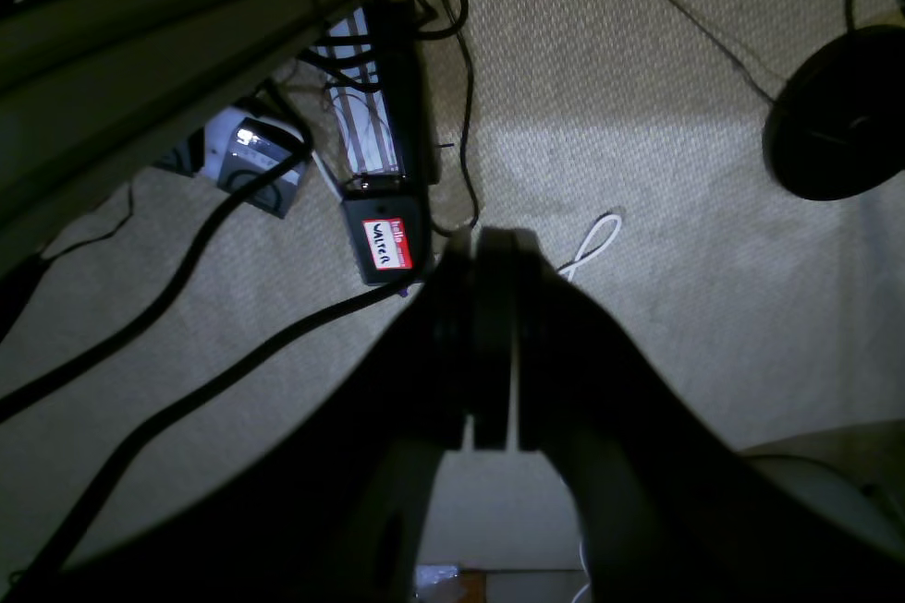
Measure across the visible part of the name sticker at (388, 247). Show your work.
True size ≈ 7.1 cm
Edge pixels: (382, 219), (393, 269)
Apparent size = √((393 − 382)² + (269 − 219)²) = 51 px
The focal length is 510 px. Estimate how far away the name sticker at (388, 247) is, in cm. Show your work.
Depth = focal length × true size / apparent size = 510 × 7.1 / 51 = 71.0 cm
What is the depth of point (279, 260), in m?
0.80
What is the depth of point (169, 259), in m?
0.79
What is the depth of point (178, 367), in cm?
93.7
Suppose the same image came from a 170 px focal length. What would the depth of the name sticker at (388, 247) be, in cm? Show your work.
Depth = focal length × true size / apparent size = 170 × 7.1 / 51 = 23.7 cm
